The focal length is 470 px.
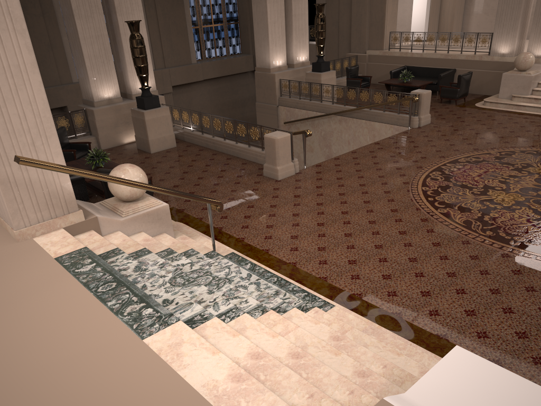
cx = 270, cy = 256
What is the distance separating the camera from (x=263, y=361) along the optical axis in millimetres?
3344

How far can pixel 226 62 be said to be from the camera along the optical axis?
20.9 meters

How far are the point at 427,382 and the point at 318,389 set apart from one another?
28.6 inches

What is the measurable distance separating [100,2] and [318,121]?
646cm

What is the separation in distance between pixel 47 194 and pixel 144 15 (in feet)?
52.1

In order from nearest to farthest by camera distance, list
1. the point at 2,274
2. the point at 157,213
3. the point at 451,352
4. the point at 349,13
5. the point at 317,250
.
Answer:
the point at 451,352, the point at 2,274, the point at 157,213, the point at 317,250, the point at 349,13

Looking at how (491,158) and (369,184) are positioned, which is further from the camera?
(491,158)

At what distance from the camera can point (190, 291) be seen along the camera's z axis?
443 centimetres

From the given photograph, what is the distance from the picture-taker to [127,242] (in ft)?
17.8

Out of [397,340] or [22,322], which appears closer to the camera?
[22,322]

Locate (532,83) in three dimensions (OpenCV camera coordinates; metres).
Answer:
(7.06, -4.65, 12.54)

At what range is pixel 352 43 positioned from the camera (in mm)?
17532

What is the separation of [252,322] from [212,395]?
1116mm

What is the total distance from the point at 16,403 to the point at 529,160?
9.47m

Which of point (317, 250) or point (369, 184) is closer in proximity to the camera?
point (317, 250)

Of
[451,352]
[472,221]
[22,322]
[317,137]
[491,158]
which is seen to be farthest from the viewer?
[317,137]

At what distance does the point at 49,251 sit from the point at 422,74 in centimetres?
1442

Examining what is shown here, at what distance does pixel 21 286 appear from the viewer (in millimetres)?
4180

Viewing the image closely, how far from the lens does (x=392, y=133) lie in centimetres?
1207

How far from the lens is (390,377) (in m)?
3.65

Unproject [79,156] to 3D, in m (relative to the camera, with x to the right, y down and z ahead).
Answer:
(-4.13, -2.16, 10.08)

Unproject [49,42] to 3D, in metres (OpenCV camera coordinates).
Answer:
(-7.67, -7.43, 16.15)

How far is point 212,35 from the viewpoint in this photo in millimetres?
20951
